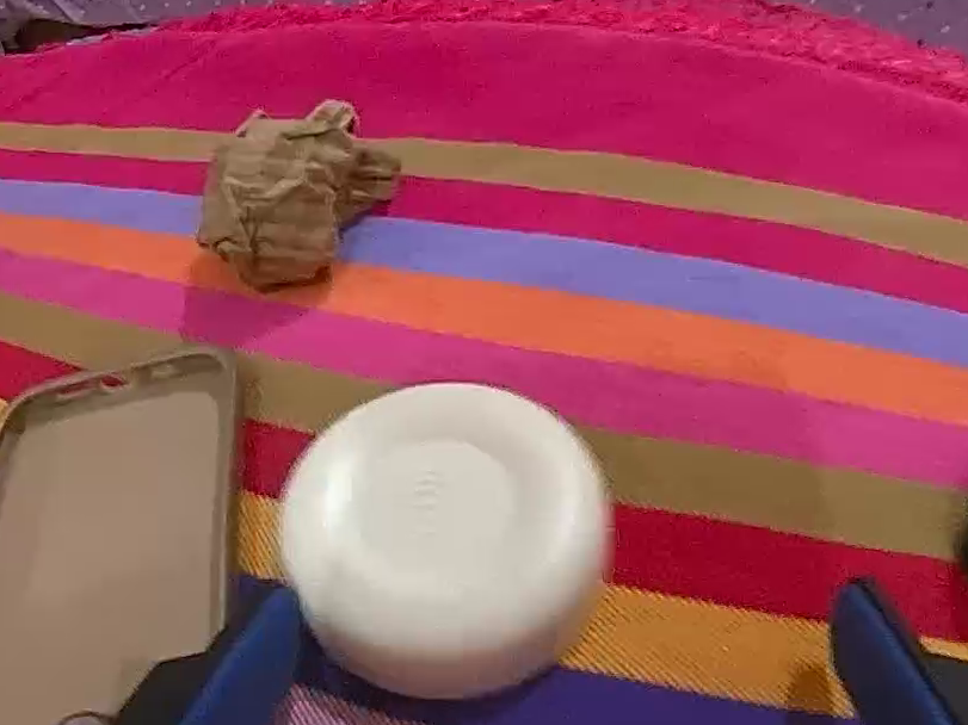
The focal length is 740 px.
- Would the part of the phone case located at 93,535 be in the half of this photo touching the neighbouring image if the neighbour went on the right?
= no
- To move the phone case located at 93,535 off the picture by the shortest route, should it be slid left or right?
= left
